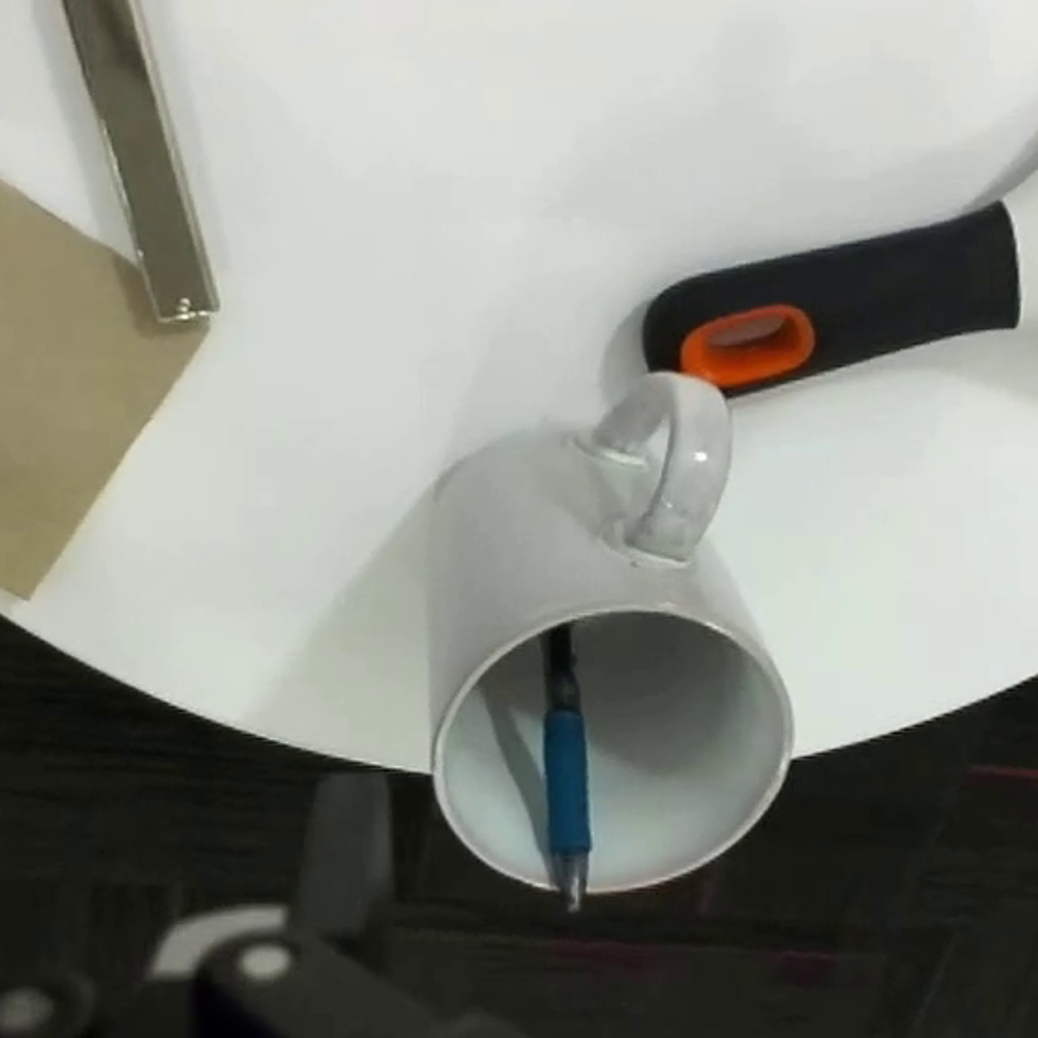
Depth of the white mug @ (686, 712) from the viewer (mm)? 377
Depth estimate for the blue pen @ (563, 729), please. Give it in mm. 349
